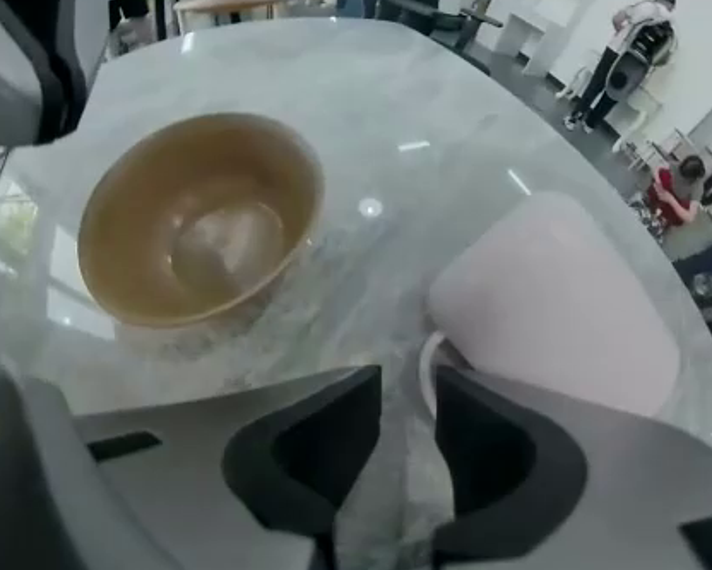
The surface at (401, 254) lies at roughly 15.3 cm from the camera.
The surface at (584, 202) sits 19.1 cm from the camera.
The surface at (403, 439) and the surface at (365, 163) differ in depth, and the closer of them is the surface at (403, 439).
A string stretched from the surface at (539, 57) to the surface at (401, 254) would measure 391.1 cm.
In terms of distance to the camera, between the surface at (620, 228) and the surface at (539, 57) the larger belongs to the surface at (539, 57).
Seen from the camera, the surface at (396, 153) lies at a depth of 18.8 cm.
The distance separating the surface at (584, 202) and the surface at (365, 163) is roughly 22.9 cm.
